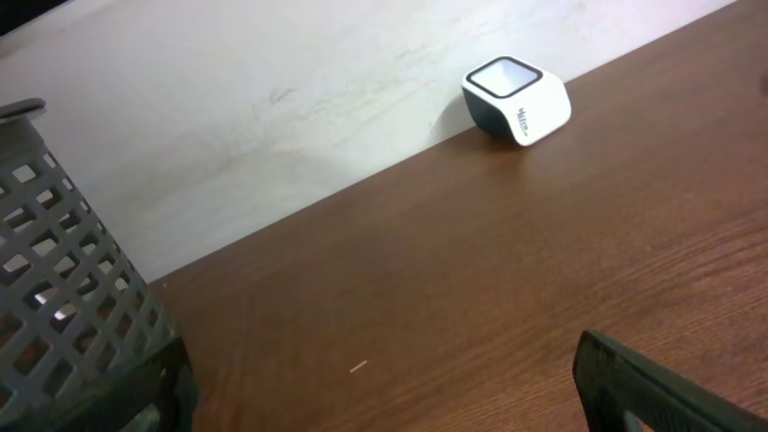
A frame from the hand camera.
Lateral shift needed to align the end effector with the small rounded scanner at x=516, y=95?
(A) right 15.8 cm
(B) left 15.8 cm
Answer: (A)
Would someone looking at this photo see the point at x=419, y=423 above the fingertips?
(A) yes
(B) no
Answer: (B)
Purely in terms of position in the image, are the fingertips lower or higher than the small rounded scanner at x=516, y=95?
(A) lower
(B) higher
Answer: (A)
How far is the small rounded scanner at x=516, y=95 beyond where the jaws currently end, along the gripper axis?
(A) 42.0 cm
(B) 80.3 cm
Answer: (A)
